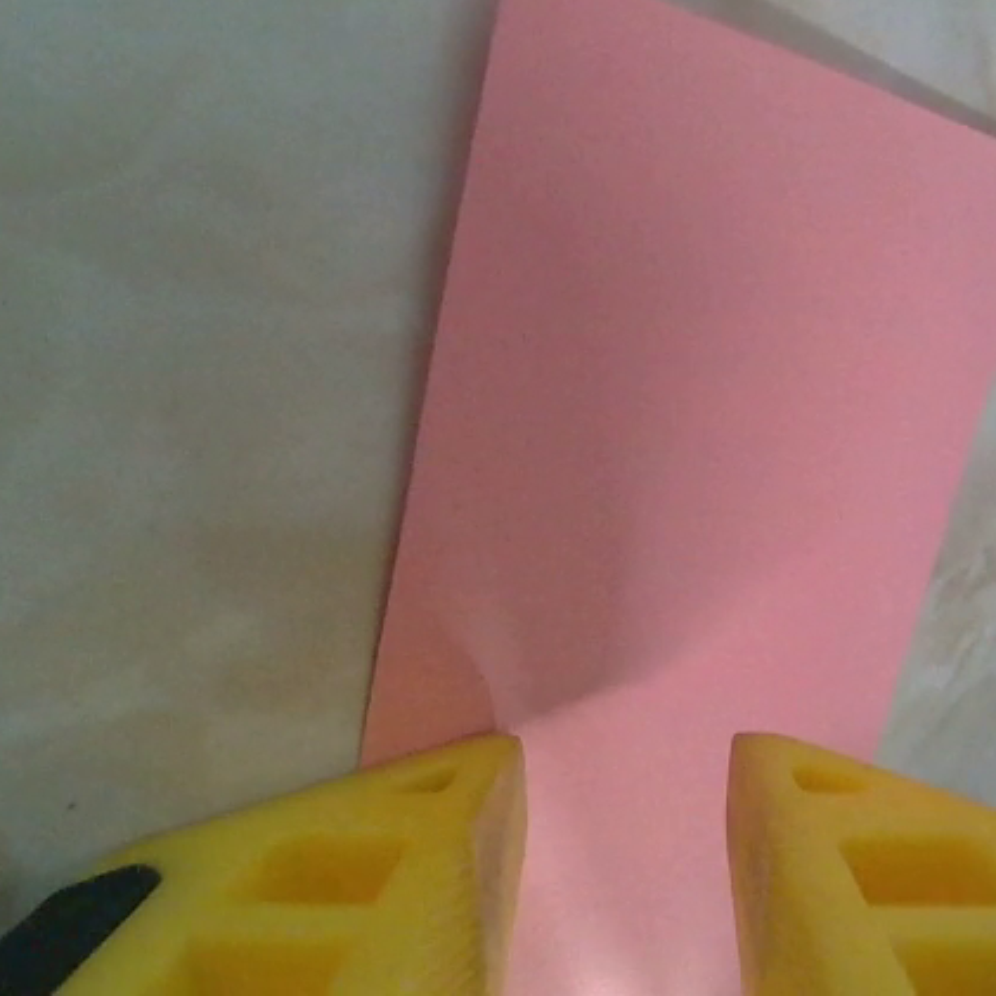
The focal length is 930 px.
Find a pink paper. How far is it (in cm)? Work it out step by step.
Location: (739, 273)
Edge pixels: (527, 851), (793, 57)
Size in pixels = √((793 - 527)² + (851 - 57)²) = 837 px
Real size ≈ 8.6 cm
Depth = focal length · real size / size in pixels = 930 · 8.6 / 837 = 9.6 cm
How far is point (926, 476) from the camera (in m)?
0.13
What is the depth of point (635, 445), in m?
0.09
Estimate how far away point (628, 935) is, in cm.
12.2
